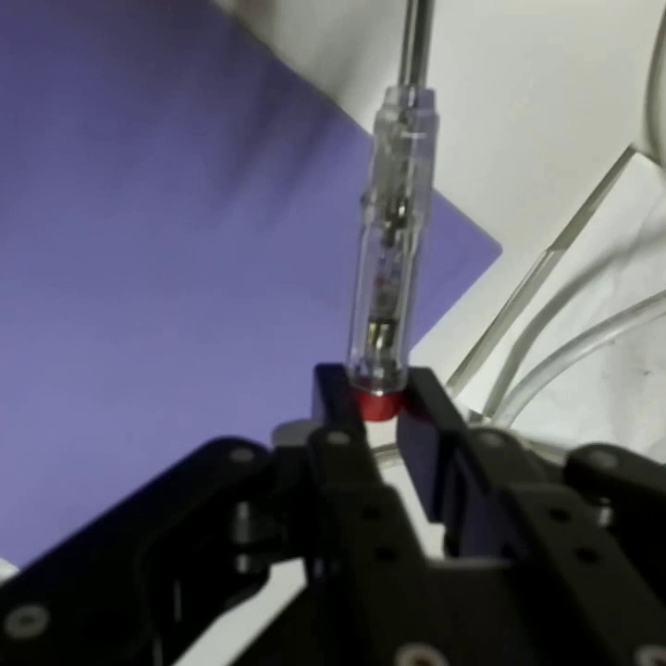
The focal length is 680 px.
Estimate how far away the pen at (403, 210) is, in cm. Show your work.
Actual size ≈ 1.5 cm
Edge pixels: (363, 205), (428, 214)
Size in the image = √((428 - 363)² + (214 - 205)²) = 66 px
Distance from the camera = focal length × actual size / size in the image = 680 × 1.5 / 66 = 15.5 cm
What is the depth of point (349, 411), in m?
0.142
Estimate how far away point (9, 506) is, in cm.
31.7
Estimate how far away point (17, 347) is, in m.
0.281
